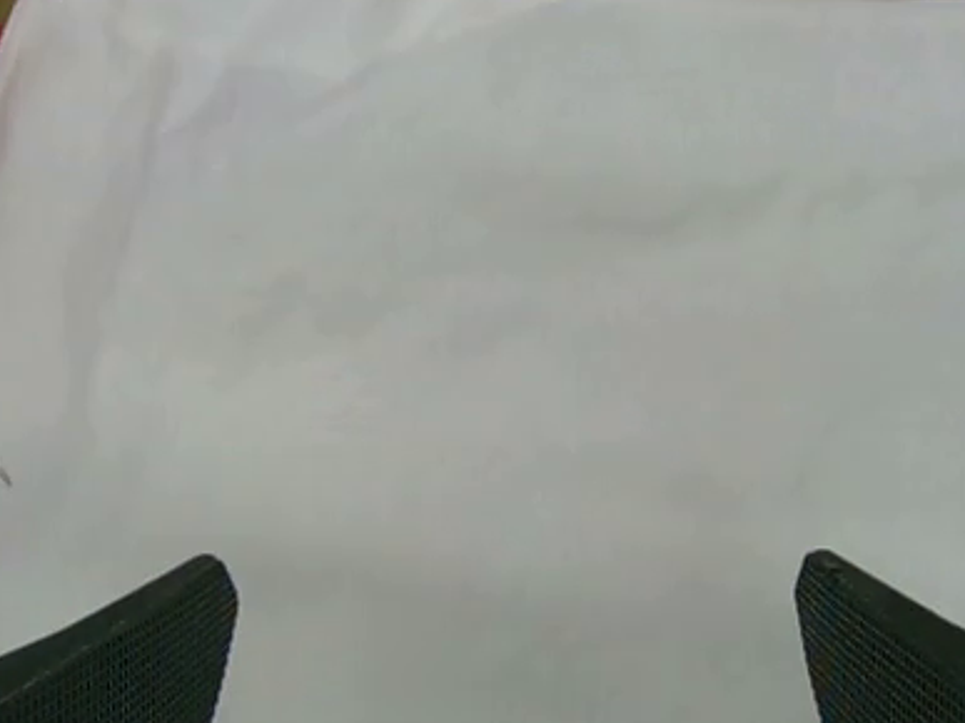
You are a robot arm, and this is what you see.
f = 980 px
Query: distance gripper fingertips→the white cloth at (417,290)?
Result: Roughly 0.223 m.
